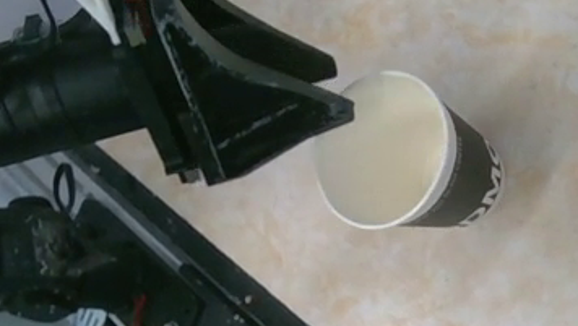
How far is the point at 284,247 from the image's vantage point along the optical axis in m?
0.564

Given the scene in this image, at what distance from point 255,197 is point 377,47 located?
15.8cm

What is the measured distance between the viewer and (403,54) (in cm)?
52.4

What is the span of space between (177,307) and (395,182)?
0.291m

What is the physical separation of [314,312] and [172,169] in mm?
218

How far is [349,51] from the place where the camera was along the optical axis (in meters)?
0.558

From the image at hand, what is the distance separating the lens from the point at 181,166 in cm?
35.8

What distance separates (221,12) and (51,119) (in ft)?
0.341

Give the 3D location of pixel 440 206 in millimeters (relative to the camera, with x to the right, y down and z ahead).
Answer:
(83, 24, 376)

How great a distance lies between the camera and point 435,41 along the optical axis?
19.99 inches

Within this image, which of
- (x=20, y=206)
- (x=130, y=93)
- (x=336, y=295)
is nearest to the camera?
(x=130, y=93)

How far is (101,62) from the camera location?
0.324m

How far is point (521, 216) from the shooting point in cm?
43.9

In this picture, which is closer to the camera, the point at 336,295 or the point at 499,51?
the point at 499,51

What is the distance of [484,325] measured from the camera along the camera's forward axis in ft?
1.444

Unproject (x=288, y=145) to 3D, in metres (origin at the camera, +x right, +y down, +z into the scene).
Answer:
(0.001, -0.009, 0.379)

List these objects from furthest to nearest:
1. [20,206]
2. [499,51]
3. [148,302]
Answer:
[148,302]
[20,206]
[499,51]

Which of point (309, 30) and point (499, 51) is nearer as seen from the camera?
point (499, 51)

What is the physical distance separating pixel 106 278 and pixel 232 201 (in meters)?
0.126

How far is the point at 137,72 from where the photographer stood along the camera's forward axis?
31.6cm

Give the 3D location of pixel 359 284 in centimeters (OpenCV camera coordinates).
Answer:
(5.2, 9.0, 51.0)

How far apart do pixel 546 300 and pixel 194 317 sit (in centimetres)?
30.7
